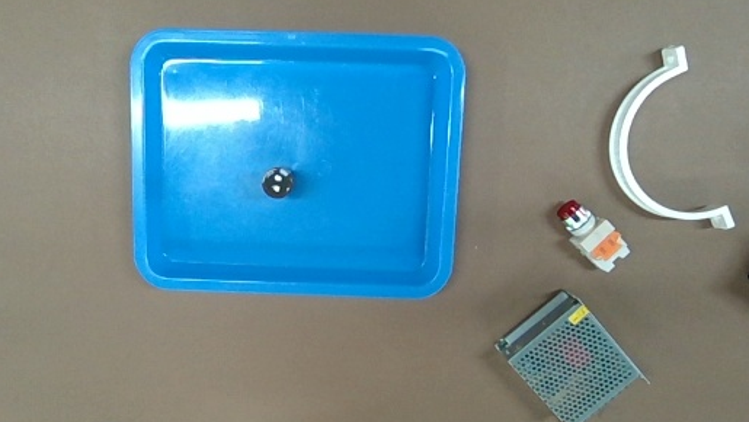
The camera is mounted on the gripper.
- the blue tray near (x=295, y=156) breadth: 335 millimetres
